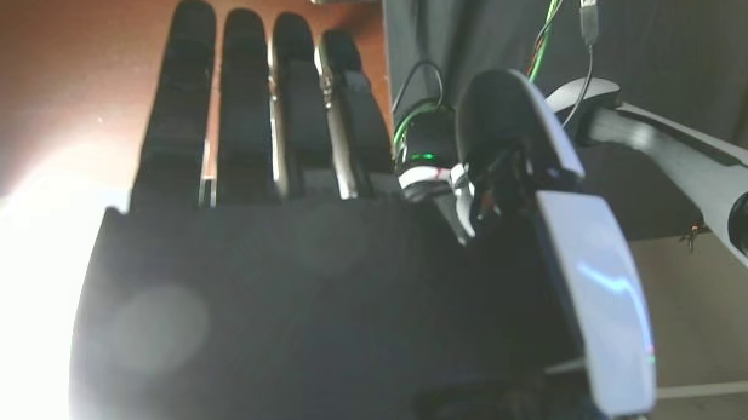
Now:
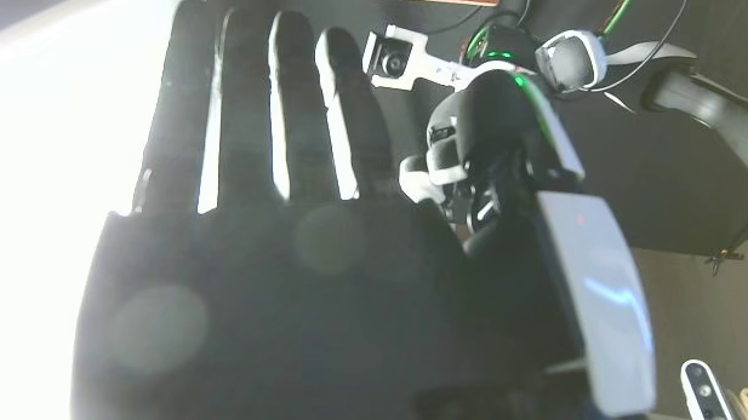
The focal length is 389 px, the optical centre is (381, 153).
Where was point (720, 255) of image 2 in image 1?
[692, 232]
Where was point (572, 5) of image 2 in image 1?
[496, 41]
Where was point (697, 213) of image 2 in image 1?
[661, 200]
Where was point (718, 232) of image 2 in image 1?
[684, 212]
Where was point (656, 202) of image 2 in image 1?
[620, 199]
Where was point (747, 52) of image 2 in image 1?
[670, 48]
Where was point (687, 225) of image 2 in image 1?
[655, 212]
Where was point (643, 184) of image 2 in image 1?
[603, 186]
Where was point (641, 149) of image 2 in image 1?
[594, 155]
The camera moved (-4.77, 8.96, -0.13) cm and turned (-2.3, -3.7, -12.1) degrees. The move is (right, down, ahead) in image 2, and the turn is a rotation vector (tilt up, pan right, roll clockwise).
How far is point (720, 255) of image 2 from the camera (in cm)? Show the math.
Same point in image 1: (692, 232)
Lens distortion: too large to triangulate
Depth by eye ≈ 102.0 cm
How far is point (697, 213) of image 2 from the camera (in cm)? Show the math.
Same point in image 1: (661, 200)
Lens distortion: too large to triangulate
Depth by eye ≈ 94.8 cm
